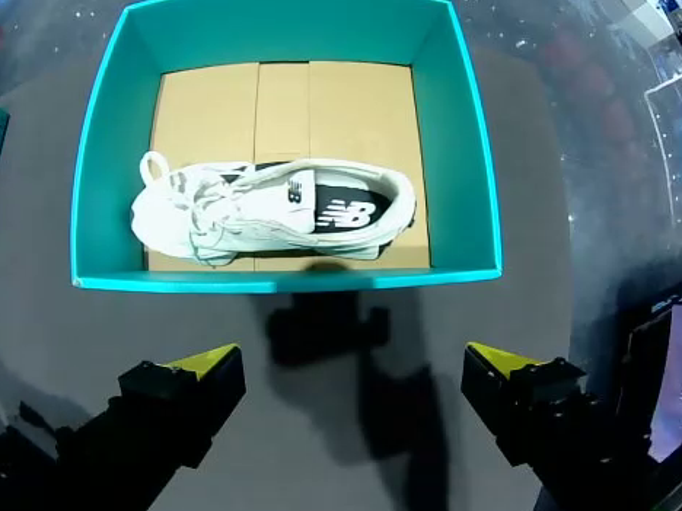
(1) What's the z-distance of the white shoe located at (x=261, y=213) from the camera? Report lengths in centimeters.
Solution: 24.7
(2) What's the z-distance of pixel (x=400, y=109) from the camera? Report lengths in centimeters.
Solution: 36.8
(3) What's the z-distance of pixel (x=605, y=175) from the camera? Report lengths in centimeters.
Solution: 134.9
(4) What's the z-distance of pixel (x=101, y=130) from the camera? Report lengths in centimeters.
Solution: 21.4
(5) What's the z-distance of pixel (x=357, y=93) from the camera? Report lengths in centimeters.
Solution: 36.1
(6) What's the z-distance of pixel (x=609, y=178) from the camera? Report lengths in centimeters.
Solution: 135.7
